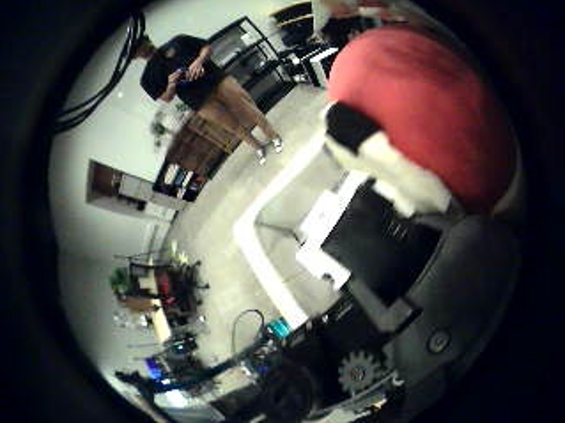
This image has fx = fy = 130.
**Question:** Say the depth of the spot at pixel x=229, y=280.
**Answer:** The distance between the lens and the spot at pixel x=229, y=280 is 1.43 metres.

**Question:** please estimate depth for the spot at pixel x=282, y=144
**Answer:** Along the camera's viewing axis, the spot at pixel x=282, y=144 is 1.48 metres out.

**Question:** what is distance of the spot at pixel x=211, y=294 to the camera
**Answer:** The camera sees the spot at pixel x=211, y=294 at a depth of 1.53 metres.

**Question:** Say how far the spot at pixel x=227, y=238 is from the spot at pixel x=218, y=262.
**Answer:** The actual distance between the spot at pixel x=227, y=238 and the spot at pixel x=218, y=262 is close to 0.36 metres.

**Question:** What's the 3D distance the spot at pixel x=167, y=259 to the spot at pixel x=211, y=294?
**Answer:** The vector from the spot at pixel x=167, y=259 to the spot at pixel x=211, y=294 has a length of 2.06 metres.

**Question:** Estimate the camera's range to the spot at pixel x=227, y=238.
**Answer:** Along the camera's viewing axis, the spot at pixel x=227, y=238 is 1.59 metres out.

